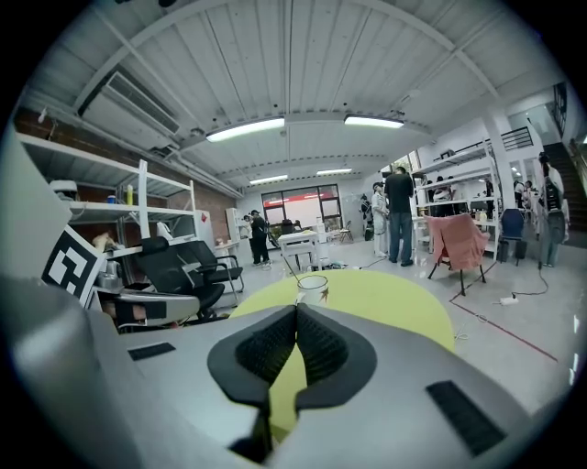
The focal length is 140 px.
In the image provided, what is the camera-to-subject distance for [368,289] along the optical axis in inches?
19.06

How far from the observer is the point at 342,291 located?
509mm

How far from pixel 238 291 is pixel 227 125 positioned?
319.1 cm

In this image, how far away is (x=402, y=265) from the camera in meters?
2.220

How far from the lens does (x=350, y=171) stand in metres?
5.202

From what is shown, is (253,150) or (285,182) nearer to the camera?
(253,150)

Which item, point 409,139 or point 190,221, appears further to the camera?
point 409,139

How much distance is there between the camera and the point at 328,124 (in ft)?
8.520

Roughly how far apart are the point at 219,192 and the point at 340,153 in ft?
14.457

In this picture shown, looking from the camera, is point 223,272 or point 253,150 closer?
point 223,272

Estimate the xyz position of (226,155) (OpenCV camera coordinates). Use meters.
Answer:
(-1.853, -2.078, 3.106)

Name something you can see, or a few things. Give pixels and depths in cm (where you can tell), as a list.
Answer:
- cup (312, 288): 36.3 cm
- spoon handle (291, 268)

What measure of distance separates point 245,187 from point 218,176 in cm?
123.9

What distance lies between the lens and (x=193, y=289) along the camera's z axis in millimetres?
1435

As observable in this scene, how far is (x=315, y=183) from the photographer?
205.41 inches

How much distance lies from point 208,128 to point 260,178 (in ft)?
8.842

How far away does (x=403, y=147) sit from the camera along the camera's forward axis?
3.665 metres

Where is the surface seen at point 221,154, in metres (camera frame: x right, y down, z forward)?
(-1.939, -2.067, 3.017)
